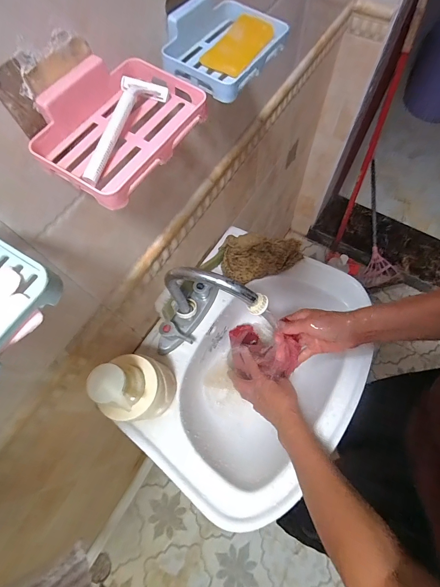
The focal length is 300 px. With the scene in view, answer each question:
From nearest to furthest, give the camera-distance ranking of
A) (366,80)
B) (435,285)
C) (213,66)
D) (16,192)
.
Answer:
1. (16,192)
2. (213,66)
3. (366,80)
4. (435,285)

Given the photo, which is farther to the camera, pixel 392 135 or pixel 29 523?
pixel 392 135

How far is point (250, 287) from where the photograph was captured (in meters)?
0.641

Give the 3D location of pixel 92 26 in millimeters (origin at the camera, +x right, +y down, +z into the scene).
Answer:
(-92, -194, 215)

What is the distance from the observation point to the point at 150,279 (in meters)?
0.478

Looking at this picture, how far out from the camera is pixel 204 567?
102.8 centimetres

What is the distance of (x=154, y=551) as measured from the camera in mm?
1055

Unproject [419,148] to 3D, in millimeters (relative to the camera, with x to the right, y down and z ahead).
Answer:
(1077, -782, 1538)

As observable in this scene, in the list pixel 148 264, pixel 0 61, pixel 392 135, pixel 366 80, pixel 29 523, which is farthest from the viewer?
pixel 392 135

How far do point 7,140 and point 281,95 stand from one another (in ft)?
1.684

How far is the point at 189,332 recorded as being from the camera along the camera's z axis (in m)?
0.563

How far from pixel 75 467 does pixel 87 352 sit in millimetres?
327

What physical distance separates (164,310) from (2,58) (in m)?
0.382

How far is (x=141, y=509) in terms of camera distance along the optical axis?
1.075 m

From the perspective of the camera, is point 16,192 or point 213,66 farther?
point 213,66

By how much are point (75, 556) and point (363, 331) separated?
0.455 meters

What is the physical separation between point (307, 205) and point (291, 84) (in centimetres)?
77.8

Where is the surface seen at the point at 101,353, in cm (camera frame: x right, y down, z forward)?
(-18.0, 9.1, 46.2)

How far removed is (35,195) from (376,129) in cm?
144.6

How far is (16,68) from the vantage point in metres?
0.192

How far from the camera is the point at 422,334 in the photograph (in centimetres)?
38.7

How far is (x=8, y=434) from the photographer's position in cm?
36.4

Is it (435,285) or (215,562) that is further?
(435,285)
